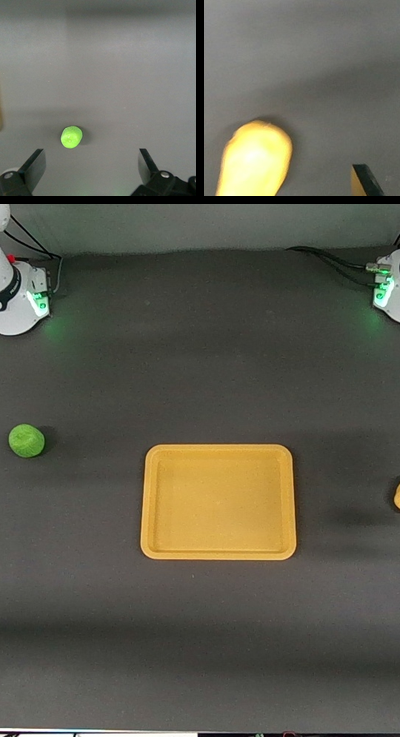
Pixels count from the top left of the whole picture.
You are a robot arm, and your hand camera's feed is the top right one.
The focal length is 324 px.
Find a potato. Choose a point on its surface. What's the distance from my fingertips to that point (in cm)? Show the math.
Where the fingertips would meet: at (258, 186), depth ~ 16.4 cm
Potato: at (253, 170), depth ~ 28.7 cm
Ahead = object depth - fingertip depth = 28.7 - 16.4 = 12.3 cm
Right of the fingertips ~ -1.2 cm
Down from the fingertips ~ 3.2 cm
Straight-line distance = sqrt(ahead**2 + right**2 + down**2) = sqrt(12.3**2 + (-1.2)**2 + 3.2**2) = 12.8 cm
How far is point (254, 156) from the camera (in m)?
0.287
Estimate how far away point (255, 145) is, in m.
0.290
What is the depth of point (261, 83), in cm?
31.0
